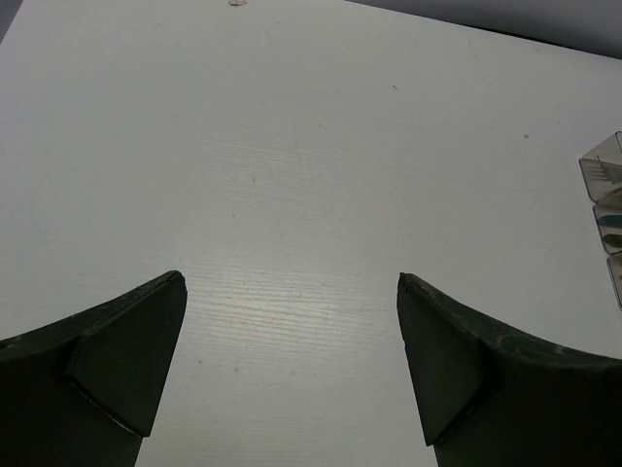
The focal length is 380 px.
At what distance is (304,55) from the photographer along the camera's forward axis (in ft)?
1.77

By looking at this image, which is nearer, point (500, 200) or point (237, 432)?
point (237, 432)

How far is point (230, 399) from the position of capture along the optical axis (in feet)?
1.15

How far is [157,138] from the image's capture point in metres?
0.45

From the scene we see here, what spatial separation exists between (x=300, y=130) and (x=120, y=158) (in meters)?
0.22

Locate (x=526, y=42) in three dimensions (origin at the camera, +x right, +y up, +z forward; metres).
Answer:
(0.378, 0.331, 0.641)

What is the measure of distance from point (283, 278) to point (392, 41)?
16.49 inches

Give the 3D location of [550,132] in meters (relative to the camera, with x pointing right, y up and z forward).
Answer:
(0.369, 0.156, 0.564)

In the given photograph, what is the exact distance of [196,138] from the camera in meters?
0.45

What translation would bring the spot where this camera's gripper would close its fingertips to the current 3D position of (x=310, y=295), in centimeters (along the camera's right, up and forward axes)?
(1.2, -4.4, 25.2)

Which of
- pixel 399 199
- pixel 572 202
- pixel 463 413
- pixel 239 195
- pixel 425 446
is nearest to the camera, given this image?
pixel 463 413

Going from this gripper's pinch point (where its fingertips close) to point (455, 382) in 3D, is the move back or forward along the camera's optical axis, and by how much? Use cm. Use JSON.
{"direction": "back", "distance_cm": 5.8}

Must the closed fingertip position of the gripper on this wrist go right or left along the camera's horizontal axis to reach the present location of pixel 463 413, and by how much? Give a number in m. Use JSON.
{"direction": "right", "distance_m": 0.042}

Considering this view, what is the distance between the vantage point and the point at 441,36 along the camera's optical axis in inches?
23.94

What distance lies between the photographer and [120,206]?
1.328 feet

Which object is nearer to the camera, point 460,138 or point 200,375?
point 200,375

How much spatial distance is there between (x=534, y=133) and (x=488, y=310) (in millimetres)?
298

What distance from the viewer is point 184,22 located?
1.721 ft

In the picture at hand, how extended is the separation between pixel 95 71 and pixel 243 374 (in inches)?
15.93

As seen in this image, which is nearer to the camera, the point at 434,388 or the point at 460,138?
the point at 434,388

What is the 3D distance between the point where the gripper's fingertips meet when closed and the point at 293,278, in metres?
0.26

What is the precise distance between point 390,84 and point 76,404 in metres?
0.56

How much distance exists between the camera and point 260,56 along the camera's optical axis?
0.52 metres

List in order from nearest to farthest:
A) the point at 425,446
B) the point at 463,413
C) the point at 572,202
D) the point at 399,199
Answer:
the point at 463,413
the point at 425,446
the point at 399,199
the point at 572,202

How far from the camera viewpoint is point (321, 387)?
36.7 cm

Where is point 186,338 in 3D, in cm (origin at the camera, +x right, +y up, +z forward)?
(-11.3, -9.6, 36.4)

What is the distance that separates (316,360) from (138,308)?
29.3cm
